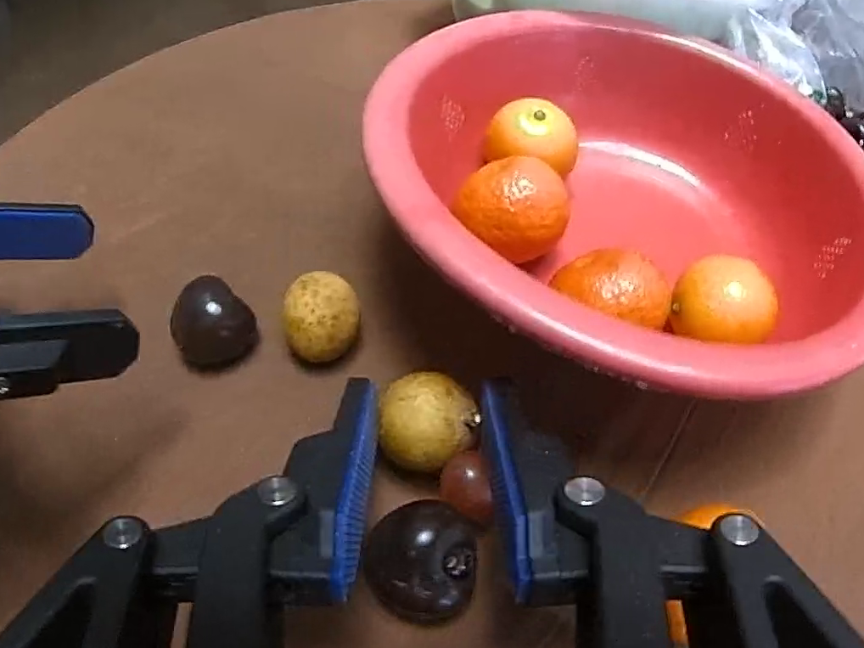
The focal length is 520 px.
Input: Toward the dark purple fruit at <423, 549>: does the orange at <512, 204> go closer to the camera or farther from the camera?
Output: closer
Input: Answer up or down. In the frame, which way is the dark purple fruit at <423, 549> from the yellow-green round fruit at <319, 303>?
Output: down
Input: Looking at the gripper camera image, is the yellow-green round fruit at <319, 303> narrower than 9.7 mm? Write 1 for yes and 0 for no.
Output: 0
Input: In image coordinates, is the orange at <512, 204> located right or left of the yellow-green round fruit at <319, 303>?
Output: right
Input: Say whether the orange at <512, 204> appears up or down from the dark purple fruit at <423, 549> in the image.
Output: up
